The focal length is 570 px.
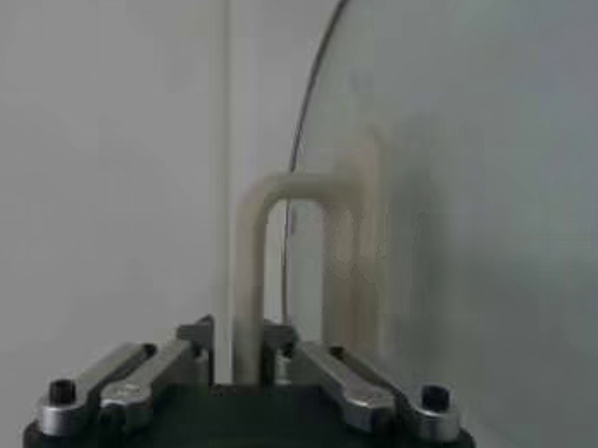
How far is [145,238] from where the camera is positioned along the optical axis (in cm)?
49.4

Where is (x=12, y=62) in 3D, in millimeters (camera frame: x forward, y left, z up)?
(452, 247, 139)

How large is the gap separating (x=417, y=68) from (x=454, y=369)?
0.111m

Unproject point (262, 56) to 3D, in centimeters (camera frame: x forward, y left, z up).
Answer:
(40.9, 2.7, 12.3)

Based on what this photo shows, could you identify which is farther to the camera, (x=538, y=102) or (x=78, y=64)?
(x=78, y=64)

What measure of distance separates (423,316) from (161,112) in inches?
12.76

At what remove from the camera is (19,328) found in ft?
1.529

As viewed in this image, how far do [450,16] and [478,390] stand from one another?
0.413ft

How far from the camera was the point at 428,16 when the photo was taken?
21.4 centimetres

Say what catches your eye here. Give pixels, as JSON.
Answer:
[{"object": "cream-white handle", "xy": [274, 261]}]

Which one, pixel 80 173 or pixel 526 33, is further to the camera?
pixel 80 173

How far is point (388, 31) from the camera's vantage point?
241 millimetres

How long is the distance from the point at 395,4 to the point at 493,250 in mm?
111

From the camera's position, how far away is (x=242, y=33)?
0.462 m

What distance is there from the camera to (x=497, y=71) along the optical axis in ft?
0.600

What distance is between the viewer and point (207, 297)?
1.681 feet

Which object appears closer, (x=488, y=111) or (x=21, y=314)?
(x=488, y=111)

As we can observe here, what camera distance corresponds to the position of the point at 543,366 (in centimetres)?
17.1
